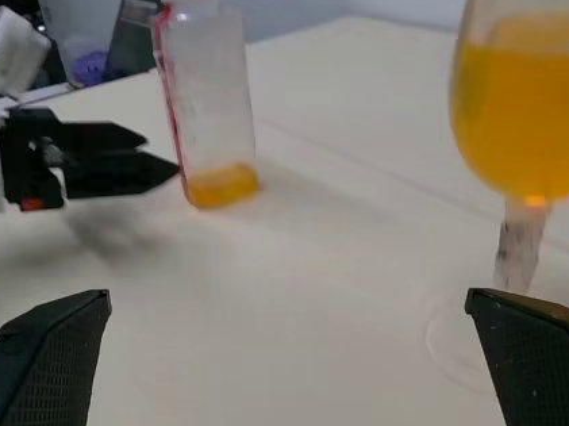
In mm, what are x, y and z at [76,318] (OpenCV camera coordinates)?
(-33, 17, 82)

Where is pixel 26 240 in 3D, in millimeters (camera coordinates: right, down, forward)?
(-184, 19, 367)

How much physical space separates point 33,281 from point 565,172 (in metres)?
0.293

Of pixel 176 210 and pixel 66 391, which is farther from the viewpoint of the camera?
pixel 176 210

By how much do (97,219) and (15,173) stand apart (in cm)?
7.5

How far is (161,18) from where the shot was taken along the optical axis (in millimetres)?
343

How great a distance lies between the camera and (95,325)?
9.1cm

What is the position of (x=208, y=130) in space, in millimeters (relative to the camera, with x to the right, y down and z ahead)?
(-53, -57, 376)

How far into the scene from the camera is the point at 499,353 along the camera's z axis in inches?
3.73

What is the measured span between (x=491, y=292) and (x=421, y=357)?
0.164 meters

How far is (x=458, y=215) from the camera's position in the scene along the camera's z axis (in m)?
0.358

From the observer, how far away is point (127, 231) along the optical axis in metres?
0.368

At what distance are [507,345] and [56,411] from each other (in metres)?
0.073

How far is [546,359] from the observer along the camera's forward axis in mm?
81

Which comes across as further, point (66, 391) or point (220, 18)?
point (220, 18)

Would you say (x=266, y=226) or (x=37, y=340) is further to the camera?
(x=266, y=226)

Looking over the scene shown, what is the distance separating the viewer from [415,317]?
0.912 ft

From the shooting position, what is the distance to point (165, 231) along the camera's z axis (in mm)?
366

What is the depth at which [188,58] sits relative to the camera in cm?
35.3

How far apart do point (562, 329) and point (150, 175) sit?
32.3cm

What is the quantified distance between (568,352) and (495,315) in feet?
0.067
